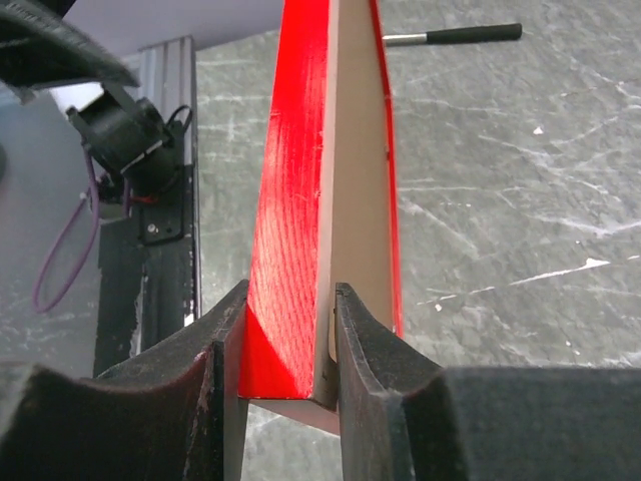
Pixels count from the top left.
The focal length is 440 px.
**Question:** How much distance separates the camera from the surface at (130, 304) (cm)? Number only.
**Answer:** 50.6

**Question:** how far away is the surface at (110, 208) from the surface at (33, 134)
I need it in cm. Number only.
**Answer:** 24.7

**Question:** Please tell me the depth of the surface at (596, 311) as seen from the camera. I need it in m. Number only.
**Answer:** 0.420

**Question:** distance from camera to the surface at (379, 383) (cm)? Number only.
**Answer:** 6.9

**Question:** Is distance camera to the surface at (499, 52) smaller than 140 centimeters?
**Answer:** Yes.

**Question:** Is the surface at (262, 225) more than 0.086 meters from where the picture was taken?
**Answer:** Yes.

